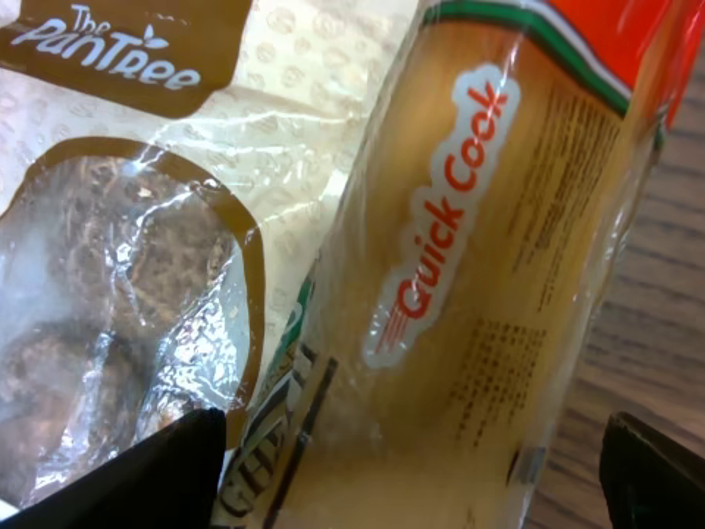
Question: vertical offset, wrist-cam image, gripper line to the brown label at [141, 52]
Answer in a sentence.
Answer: Relative to where the jaws point in the wrist view, the brown label at [141, 52] is 7.0 centimeters up.

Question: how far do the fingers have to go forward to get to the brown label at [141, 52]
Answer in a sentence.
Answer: In the gripper's forward direction, the gap from the tips to the brown label at [141, 52] measures 5.9 centimeters.

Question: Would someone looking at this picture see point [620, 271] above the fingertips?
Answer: Yes.

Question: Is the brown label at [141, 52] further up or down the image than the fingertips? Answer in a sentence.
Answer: The brown label at [141, 52] is further up in the image.

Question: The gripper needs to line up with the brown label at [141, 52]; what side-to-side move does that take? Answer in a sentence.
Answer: In the left-right direction, the brown label at [141, 52] is displaced from the claw by 6.9 centimeters to the left.

